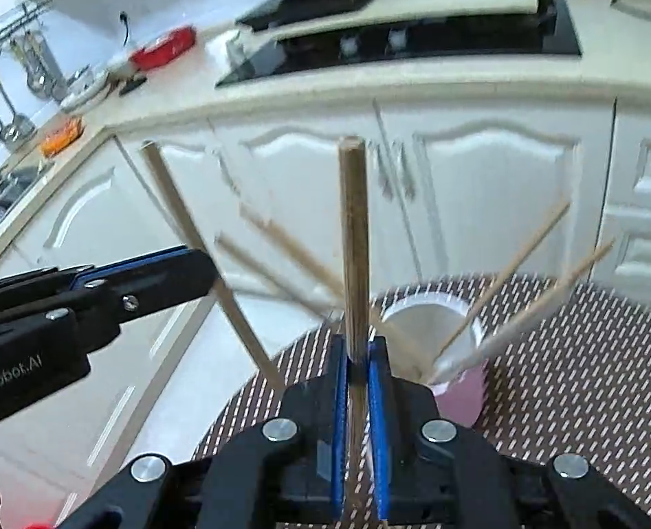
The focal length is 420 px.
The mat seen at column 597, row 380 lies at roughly 12.1 in from the camera.
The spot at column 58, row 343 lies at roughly 3.5 in from the camera.
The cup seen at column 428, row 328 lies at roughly 12.2 in from the camera.
